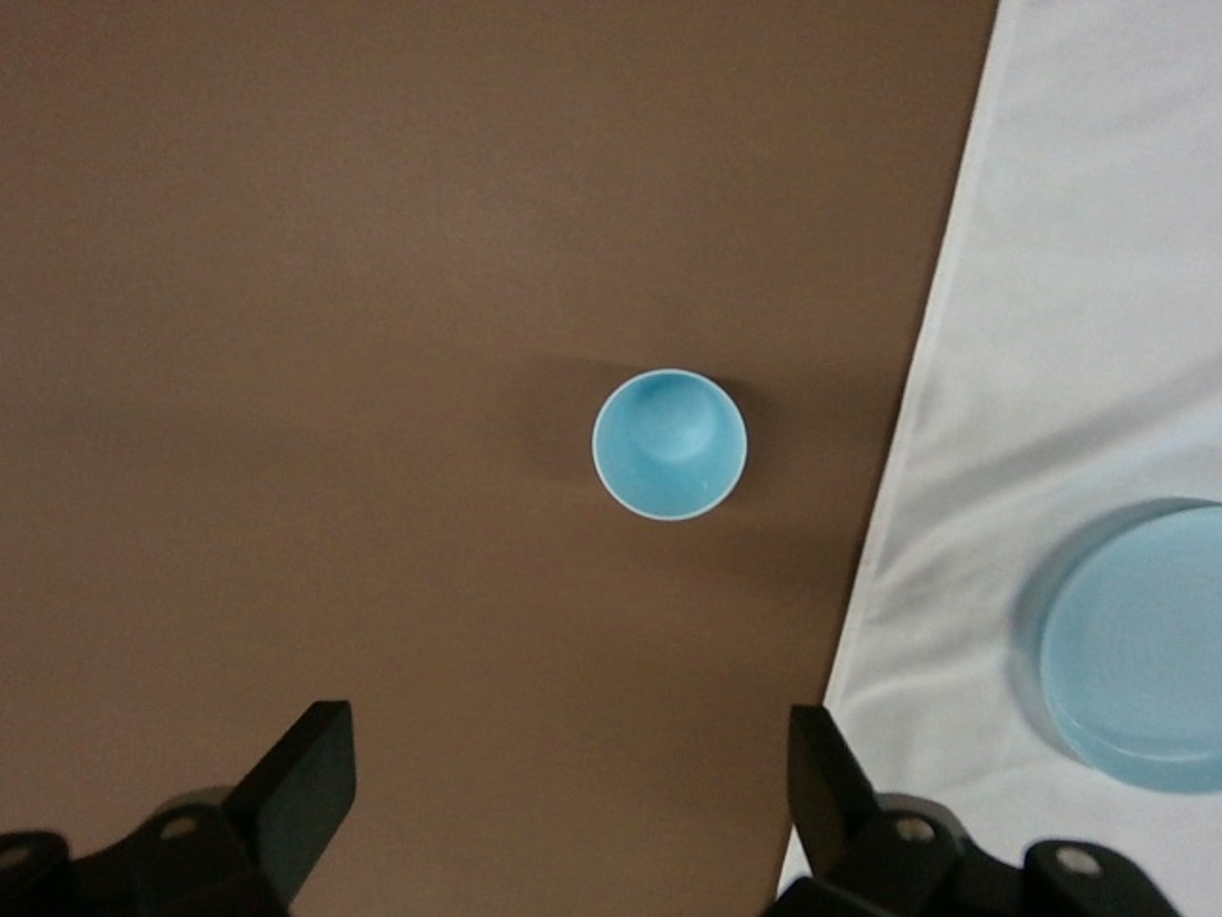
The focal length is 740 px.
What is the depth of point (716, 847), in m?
0.51
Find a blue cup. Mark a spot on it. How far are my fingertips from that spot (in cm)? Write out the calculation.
Where the fingertips would meet: at (570, 746), depth ≈ 16.4 cm
Blue cup: at (667, 446), depth ≈ 43.9 cm
Ahead = object depth - fingertip depth = 43.9 - 16.4 = 27.5 cm
Right of the fingertips ≈ 4.0 cm
Down from the fingertips ≈ -7.4 cm
Straight-line distance = sqrt(ahead^2 + right^2 + down^2) = sqrt(27.5^2 + 4.0^2 + (-7.4)^2) = 28.8 cm
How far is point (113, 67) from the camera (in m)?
0.43
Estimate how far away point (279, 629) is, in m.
0.50
